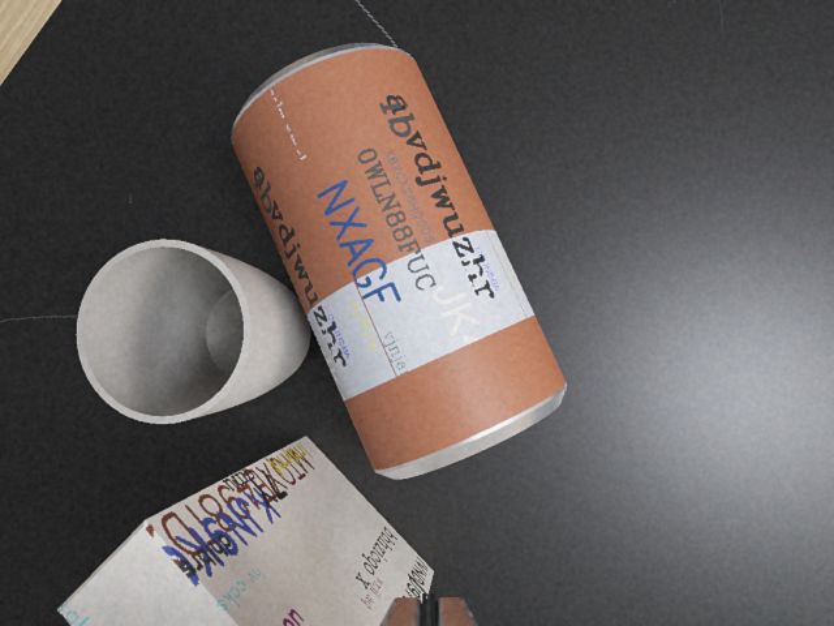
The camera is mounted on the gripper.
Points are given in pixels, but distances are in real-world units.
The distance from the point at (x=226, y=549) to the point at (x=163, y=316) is 0.100 meters.
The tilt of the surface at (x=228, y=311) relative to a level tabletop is 0 degrees.
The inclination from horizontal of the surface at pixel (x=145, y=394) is 89 degrees.
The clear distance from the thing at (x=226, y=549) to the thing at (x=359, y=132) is 0.020 meters.
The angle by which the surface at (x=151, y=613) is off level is 0 degrees.
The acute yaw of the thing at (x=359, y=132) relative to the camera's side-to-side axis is 66 degrees.
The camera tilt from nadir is 7 degrees.
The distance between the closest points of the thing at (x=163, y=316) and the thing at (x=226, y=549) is 0.018 meters.
